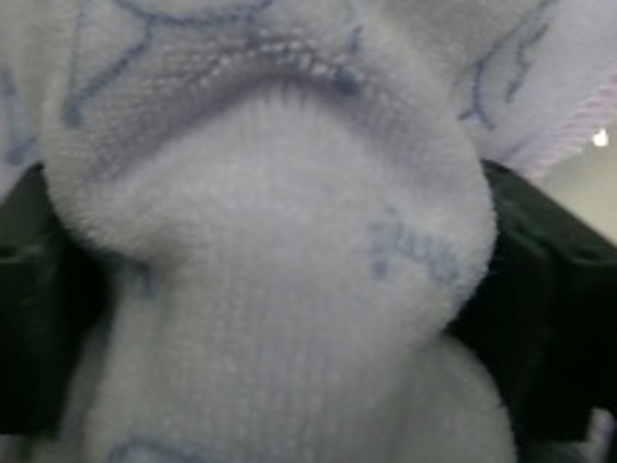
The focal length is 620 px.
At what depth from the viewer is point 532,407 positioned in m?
0.080

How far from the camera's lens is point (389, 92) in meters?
0.069

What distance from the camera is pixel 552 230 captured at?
3.13 inches

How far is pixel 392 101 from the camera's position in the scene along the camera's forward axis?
6.9 centimetres

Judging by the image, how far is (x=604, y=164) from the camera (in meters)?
0.125

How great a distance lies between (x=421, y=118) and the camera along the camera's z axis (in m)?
0.071

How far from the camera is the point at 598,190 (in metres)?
0.123

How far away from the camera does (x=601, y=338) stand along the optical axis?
0.078m
